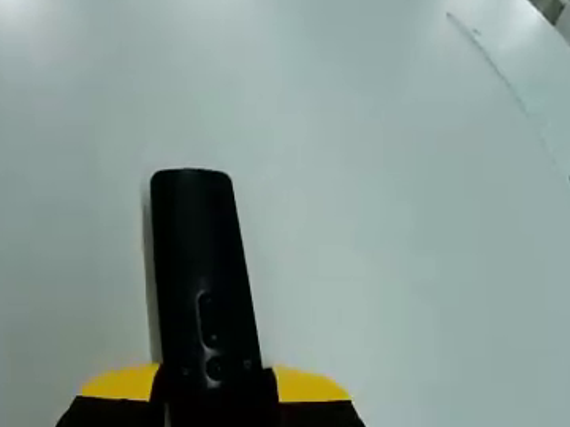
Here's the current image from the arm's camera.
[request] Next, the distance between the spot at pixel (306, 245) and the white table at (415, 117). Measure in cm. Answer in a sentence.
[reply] A string stretched from the spot at pixel (306, 245) to the white table at (415, 117) would measure 12.7 cm.
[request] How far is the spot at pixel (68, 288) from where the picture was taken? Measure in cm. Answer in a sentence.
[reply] The distance from the camera to the spot at pixel (68, 288) is 12.2 cm.
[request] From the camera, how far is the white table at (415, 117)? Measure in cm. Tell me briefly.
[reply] The depth of the white table at (415, 117) is 21.2 cm.
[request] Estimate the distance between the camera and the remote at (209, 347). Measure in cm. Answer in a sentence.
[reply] The range from the camera to the remote at (209, 347) is 11.1 cm.
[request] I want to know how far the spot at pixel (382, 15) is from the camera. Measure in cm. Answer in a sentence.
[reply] The range from the camera to the spot at pixel (382, 15) is 27.5 cm.
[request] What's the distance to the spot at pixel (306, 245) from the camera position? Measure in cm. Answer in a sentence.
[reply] Relative to the camera, the spot at pixel (306, 245) sits at a depth of 15.5 cm.
